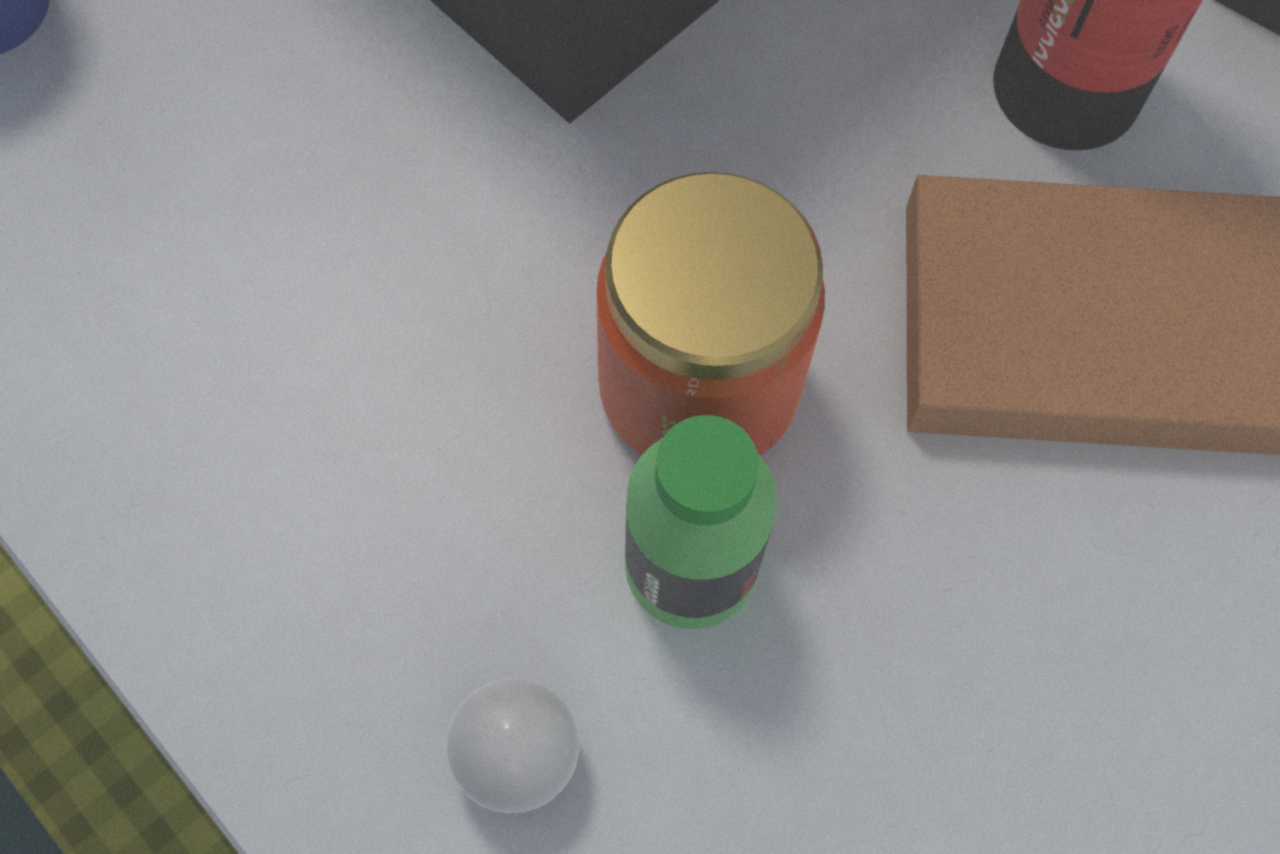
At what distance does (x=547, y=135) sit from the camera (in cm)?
61.2

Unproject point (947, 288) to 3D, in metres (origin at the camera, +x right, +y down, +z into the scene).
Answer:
(0.111, -0.050, 0.561)

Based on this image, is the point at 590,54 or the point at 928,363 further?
the point at 590,54

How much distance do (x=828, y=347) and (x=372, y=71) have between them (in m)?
0.214

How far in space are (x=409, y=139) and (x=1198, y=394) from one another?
1.020 feet

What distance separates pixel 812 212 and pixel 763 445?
0.107 meters

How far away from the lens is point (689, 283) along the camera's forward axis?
0.483 m

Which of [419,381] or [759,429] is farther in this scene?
[419,381]

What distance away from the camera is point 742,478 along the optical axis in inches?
17.79

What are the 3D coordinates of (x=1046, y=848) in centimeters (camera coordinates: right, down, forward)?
(13.4, 13.9, 51.2)

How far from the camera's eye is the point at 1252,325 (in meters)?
0.557

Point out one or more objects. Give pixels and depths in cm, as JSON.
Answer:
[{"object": "jar", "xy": [707, 309], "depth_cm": 47.9}]

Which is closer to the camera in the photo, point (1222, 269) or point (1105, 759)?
point (1105, 759)

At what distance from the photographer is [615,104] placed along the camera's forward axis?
0.618 m

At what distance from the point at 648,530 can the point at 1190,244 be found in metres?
0.242

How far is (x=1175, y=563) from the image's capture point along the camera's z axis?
0.550 metres

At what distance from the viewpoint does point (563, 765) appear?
19.23 inches

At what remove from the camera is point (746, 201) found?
0.494 meters
